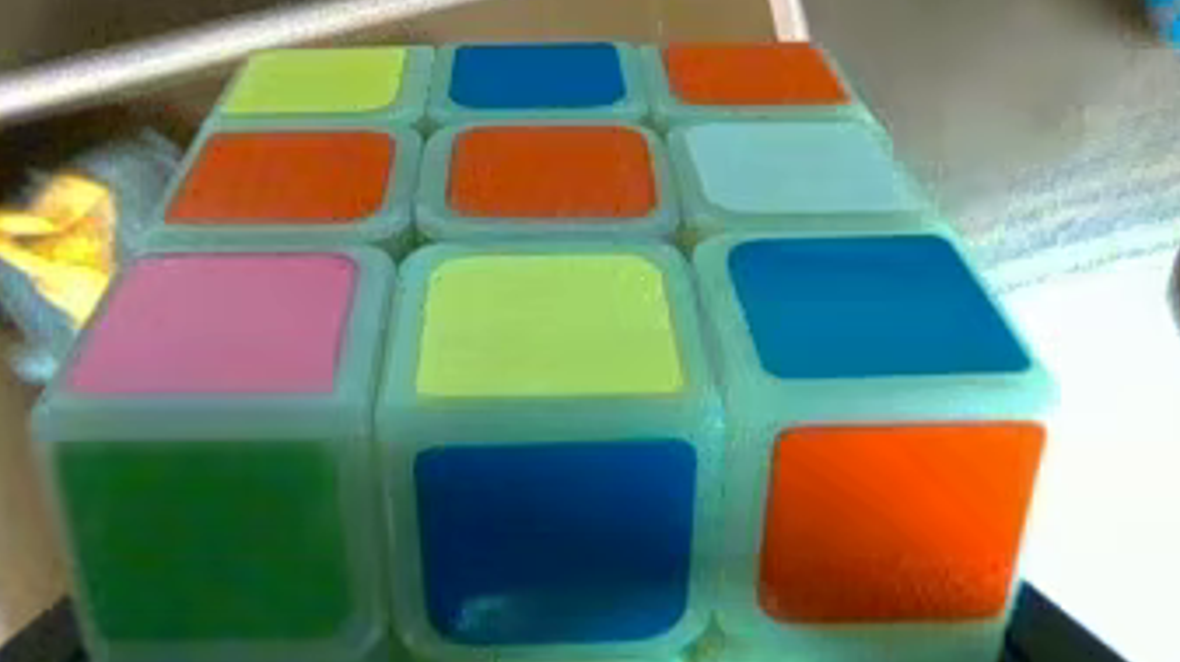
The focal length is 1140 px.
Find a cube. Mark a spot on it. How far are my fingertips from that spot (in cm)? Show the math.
Where the fingertips would meet: at (551, 581), depth: about 9.5 cm
Cube: at (544, 401), depth: about 6.0 cm
Ahead = object depth - fingertip depth = 6.0 - 9.5 = -3.5 cm
Right of the fingertips: about 0.0 cm
Down from the fingertips: about -2.2 cm
Straight-line distance = sqrt(ahead^2 + right^2 + down^2) = sqrt((-3.5)^2 + 0.0^2 + (-2.2)^2) = 4.1 cm
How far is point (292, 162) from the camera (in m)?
0.084
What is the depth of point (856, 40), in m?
0.332
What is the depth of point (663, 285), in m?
0.069
